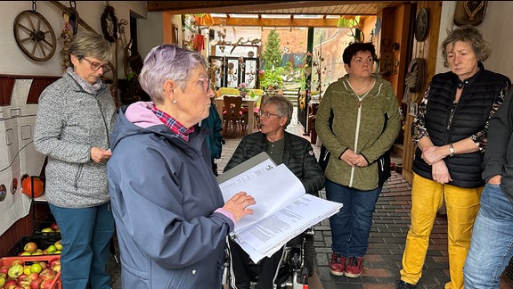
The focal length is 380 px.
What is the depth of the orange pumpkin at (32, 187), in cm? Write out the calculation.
Opposite edges: (21, 186), (44, 186)
Physical size ~ 14.8 cm
Apparent size = 44 - 21 = 23 px
Distance from the camera = focal length * physical size / apparent size = 380 * 14.8 / 23 = 244.5 cm
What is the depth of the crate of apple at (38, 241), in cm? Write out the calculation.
Opposite edges: (5, 255), (60, 237)
Physical size ~ 36.1 cm
Apparent size = sqrt((60 - 5)**2 + (255 - 237)**2) = 58 px
Distance from the camera = focal length * physical size / apparent size = 380 * 36.1 / 58 = 236.5 cm
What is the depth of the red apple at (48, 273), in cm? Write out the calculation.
Opposite edges: (39, 273), (56, 272)
Physical size ~ 9.4 cm
Apparent size = sqrt((56 - 39)**2 + (273 - 272)**2) = 17 px
Distance from the camera = focal length * physical size / apparent size = 380 * 9.4 / 17 = 210.1 cm
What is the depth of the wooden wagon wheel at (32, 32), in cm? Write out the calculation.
Opposite edges: (35, 11), (35, 61)
Physical size ~ 33.4 cm
Apparent size = 61 - 11 = 50 px
Distance from the camera = focal length * physical size / apparent size = 380 * 33.4 / 50 = 253.8 cm
